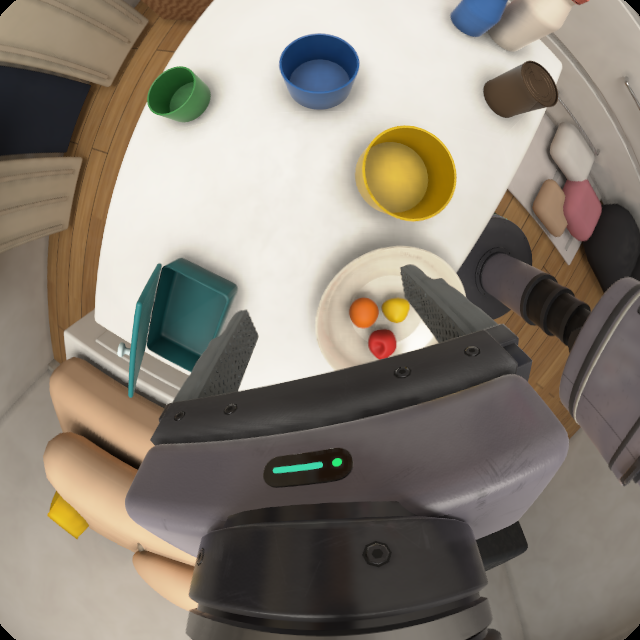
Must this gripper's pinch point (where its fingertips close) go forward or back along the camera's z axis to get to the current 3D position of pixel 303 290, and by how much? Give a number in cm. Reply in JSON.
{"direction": "forward", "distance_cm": 20.2}

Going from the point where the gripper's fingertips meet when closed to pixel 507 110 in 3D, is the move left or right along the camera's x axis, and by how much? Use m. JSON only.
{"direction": "right", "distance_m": 0.264}

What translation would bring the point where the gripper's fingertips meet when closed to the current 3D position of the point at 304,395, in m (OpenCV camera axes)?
(-0.008, 0.032, -0.115)

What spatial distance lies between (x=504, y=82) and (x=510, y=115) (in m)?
0.065

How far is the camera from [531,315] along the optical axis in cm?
57.8

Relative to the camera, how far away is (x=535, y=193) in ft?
2.884

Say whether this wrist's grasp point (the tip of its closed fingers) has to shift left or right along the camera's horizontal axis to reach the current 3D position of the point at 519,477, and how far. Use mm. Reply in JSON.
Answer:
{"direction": "right", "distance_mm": 32}

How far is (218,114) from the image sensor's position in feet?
0.885

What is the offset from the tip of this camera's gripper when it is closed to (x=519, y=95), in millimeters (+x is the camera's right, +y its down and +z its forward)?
(250, -274, -4)

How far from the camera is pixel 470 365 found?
60 millimetres

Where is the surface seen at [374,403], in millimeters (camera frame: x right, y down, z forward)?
(13, 20, 60)

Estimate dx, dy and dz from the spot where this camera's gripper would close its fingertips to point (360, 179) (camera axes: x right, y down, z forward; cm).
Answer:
(4.1, -14.5, 8.1)

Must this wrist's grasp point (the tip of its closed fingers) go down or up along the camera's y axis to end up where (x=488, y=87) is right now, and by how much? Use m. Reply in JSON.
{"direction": "up", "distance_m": 0.326}

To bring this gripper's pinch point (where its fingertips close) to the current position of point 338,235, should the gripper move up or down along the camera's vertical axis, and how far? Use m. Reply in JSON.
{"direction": "up", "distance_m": 0.104}

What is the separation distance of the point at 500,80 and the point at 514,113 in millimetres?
55

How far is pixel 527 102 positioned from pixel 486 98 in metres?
0.080

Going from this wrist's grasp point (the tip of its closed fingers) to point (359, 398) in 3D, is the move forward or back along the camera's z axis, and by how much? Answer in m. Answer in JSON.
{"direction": "back", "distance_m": 0.122}

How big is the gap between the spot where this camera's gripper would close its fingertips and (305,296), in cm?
20.9

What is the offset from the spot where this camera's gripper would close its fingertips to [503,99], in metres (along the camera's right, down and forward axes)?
(0.248, -0.291, 0.027)

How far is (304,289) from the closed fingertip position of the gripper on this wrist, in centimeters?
20.6
